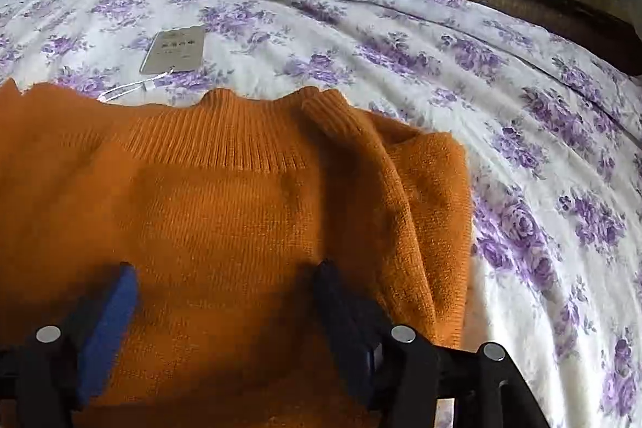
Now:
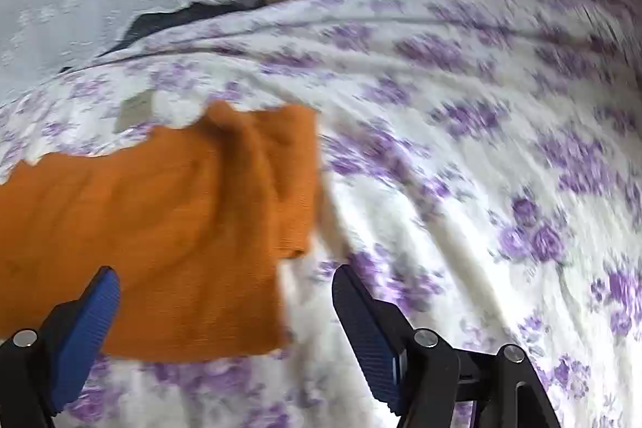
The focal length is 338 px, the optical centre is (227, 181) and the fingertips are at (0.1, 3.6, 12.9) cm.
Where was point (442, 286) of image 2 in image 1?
out of view
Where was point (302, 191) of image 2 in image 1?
[457, 284]
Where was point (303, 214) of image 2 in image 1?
[458, 316]
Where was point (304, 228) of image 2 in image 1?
[458, 336]
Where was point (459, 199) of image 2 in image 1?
[586, 332]
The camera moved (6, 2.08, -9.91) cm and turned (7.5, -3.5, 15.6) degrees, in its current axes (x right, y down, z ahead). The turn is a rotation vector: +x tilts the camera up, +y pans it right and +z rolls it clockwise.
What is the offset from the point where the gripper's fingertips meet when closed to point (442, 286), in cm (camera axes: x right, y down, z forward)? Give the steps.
Match in image 1: out of view, so can't triangulate
Estimated depth: about 12.8 cm
Right of the camera: about 10.0 cm
Down from the camera: about 4.9 cm
From the fingertips = (right, down, depth) - fingertips = (10.0, 4.9, 12.8) - (0.1, 3.6, 12.9) = (9.9, 1.3, -0.1) cm
Is that point where the fingertips would close? no
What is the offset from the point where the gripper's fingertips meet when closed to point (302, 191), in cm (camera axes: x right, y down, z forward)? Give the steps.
Match in image 1: (457, 284)
Lens distortion: too large to triangulate
Estimated depth: about 18.6 cm
Right of the camera = (x - centre x) * depth / focal length = (302 - 227) * 18.6 / 338 = 4.1 cm
Down from the camera = (y - centre y) * depth / focal length = (191 - 181) * 18.6 / 338 = 0.6 cm
From the fingertips = (right, down, depth) - fingertips = (4.1, 0.6, 18.6) - (0.1, 3.6, 12.9) = (4.0, -3.0, 5.7) cm
Is that point where the fingertips would close? no
